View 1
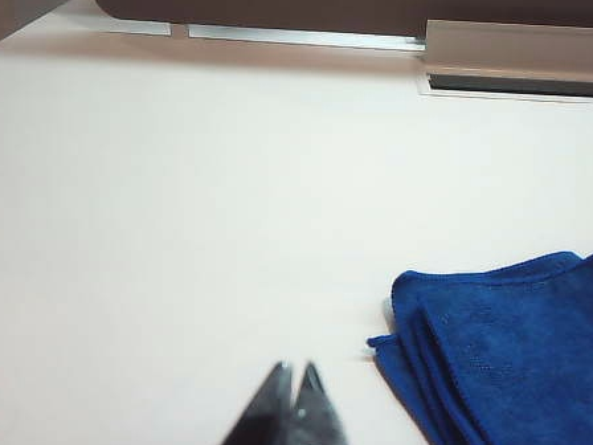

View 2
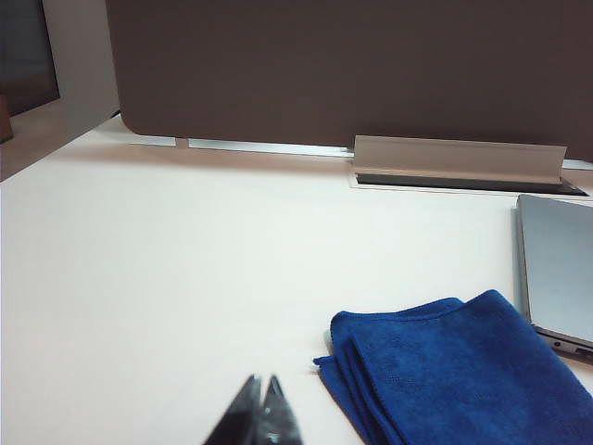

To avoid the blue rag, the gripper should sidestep left.
